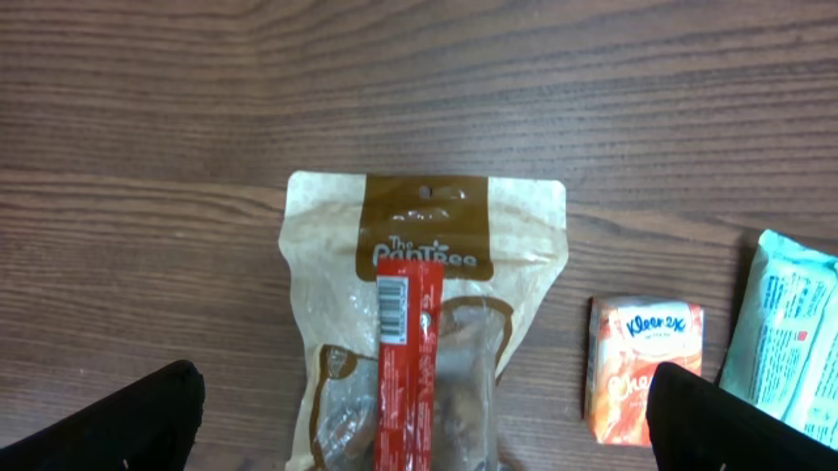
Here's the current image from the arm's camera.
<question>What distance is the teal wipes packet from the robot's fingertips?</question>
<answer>22.5 cm</answer>
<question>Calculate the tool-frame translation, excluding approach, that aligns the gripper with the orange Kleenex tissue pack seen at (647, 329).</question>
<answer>right by 11.7 cm, down by 6.6 cm</answer>
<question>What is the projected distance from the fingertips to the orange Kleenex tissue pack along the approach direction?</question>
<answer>10.4 cm</answer>
